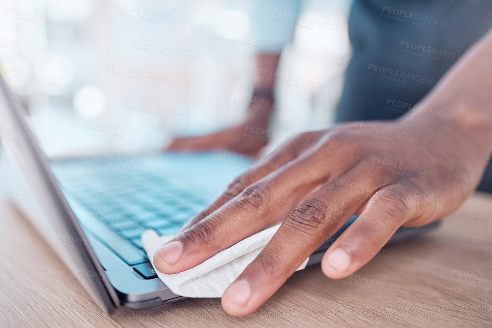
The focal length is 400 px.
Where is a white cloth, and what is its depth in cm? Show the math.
Pixel: (212, 267)
Edge pixels: (156, 273), (308, 258)
Size in the image = √((308 − 156)² + (273 − 258)²) = 153 px
Physical size ≈ 9.0 cm
Depth = focal length × physical size ÷ size in the image = 400 × 9.0 ÷ 153 = 23.5 cm
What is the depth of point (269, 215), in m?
0.301
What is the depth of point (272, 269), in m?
0.236
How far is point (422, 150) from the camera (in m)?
0.346
